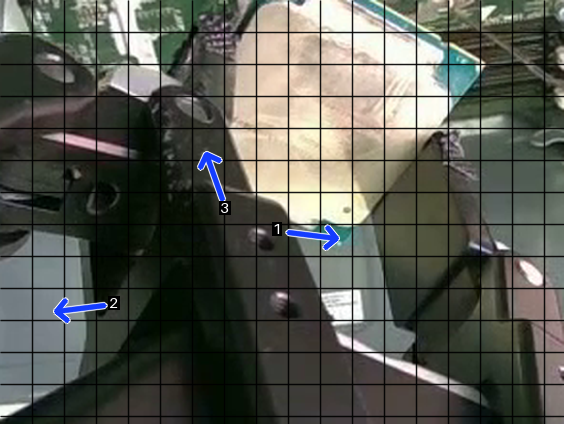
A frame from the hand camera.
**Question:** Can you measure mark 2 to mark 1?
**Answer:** 17.0 centimeters

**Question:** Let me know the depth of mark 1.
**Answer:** 16.5 centimeters

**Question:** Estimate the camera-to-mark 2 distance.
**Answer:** 29.8 centimeters

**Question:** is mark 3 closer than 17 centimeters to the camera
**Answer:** yes

